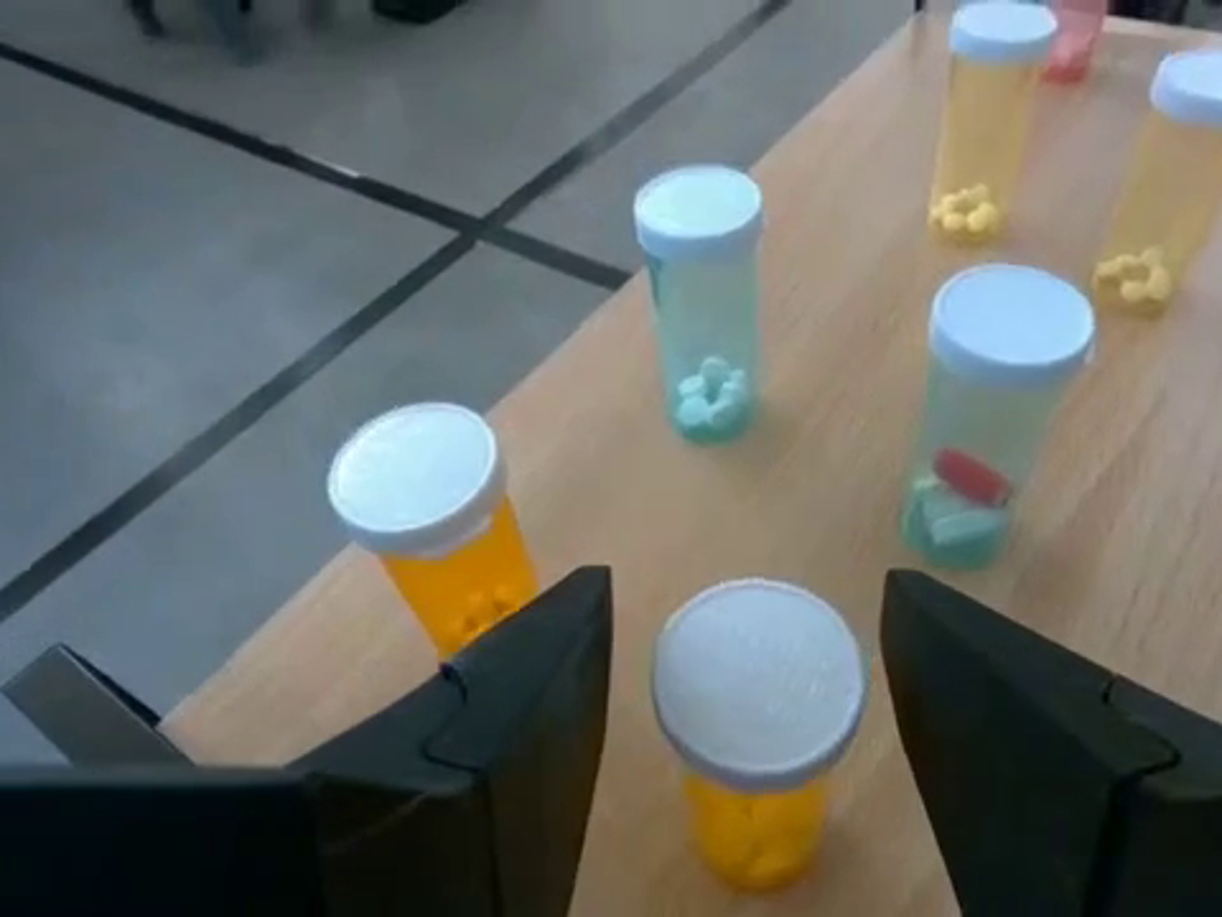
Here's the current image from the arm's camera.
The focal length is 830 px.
- Which way should I push the yellow bottle at x=1218, y=85 to get it closer to the white cap at x=418, y=472: right or left, from the camera's view?
- left
- Which side edge of the image, left or right, would the white cap at x=418, y=472 reach if pushed sideways along the longest route out?
- right
- Scanning this photo from top to bottom, which of the yellow bottle at x=1218, y=85 or the white cap at x=418, y=472 do you reach last?
- the white cap
- If someone viewed this photo upside down, would the white cap at x=418, y=472 look higher than the yellow bottle at x=1218, y=85 to them?
- yes
- With view-space z negative in front of the camera, would the white cap at x=418, y=472 or the yellow bottle at x=1218, y=85 have a z of greater magnitude? Answer the white cap at x=418, y=472 or the yellow bottle at x=1218, y=85.
- the yellow bottle
